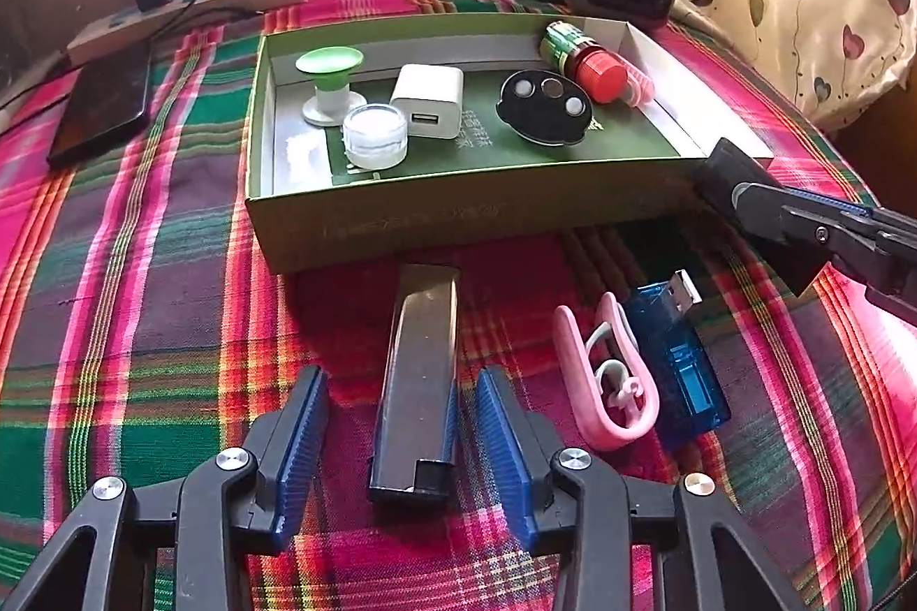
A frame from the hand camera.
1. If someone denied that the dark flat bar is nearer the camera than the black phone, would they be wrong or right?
Wrong.
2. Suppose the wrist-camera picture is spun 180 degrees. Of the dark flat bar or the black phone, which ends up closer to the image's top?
The dark flat bar.
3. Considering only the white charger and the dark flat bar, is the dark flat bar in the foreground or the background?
The foreground.
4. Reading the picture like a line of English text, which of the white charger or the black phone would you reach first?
The black phone.
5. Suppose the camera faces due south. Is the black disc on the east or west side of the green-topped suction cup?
West.
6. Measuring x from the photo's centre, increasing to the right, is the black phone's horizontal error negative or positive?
Negative.
